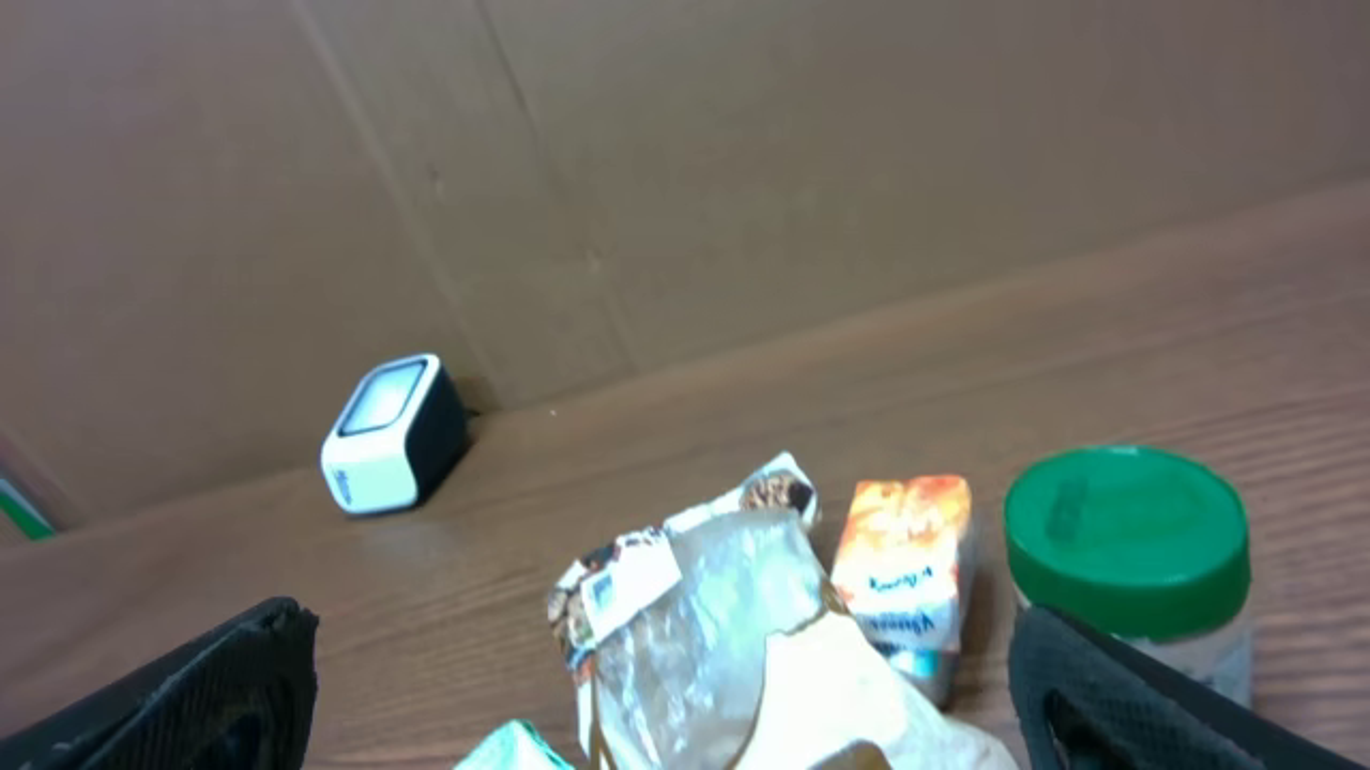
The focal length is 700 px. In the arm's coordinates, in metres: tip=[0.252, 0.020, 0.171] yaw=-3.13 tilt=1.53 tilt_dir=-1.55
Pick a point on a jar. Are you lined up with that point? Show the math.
Jar: at (1124, 520)
Going straight down, the gripper lands: below the image
Gap right in the image: about 0.106 m
Gap up in the image: about 0.097 m
Image right, in the arm's axes = (cos(yaw), sin(yaw)) = (cos(-3.13), sin(-3.13)) = (-1.000, -0.012)
Image up, in the arm's axes = (-sin(yaw), cos(yaw)) = (0.012, -1.000)
Move = gap right * image right + gap up * image up = 0.106 * (-1.000, -0.012) + 0.097 * (0.012, -1.000) = (-0.105, -0.098) m
Target = tip + move = (0.252, 0.020) + (-0.105, -0.098) = (0.147, -0.078) m
Distance to move = sqrt((-0.105)^2 + (-0.098)^2) = 0.144 m
Lined up (within 0.02 m)? 0.144 >= 0.02, so no
